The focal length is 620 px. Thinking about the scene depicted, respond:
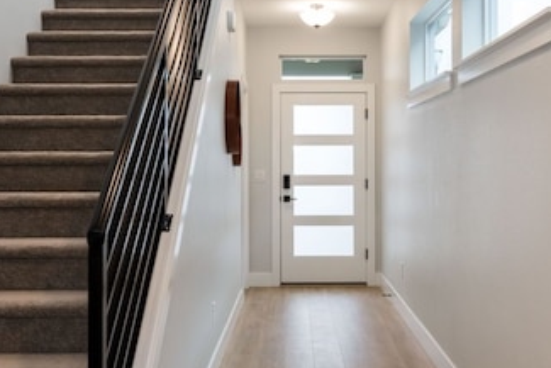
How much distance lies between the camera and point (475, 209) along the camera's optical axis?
2.93 m

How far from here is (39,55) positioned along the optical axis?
376cm

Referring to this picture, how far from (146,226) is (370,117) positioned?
442cm

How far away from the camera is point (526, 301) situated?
7.54 feet

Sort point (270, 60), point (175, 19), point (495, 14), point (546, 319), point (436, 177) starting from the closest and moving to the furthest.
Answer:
point (546, 319)
point (175, 19)
point (495, 14)
point (436, 177)
point (270, 60)

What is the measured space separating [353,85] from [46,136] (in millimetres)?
3715

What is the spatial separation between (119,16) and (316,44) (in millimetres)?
2802

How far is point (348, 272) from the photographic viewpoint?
6.39m

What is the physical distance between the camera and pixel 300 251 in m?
6.39

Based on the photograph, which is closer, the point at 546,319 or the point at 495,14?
the point at 546,319

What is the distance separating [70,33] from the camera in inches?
148

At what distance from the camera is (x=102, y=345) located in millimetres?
1651

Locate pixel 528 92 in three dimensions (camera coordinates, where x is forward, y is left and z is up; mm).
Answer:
(2226, -946, 343)

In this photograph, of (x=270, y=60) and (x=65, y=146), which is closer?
(x=65, y=146)

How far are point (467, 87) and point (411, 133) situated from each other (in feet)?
5.08

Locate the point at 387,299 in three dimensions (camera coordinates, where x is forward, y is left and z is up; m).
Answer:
(5.71, -1.04, -1.06)

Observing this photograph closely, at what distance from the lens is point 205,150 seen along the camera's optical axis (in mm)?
3317

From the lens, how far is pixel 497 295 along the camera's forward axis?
2.64 m

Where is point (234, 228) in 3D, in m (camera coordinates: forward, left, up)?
(4.96, 0.31, -0.34)

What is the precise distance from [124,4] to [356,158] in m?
3.03

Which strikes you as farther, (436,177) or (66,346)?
(436,177)

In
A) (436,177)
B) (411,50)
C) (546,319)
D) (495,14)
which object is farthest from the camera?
(411,50)

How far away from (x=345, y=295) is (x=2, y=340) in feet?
12.8
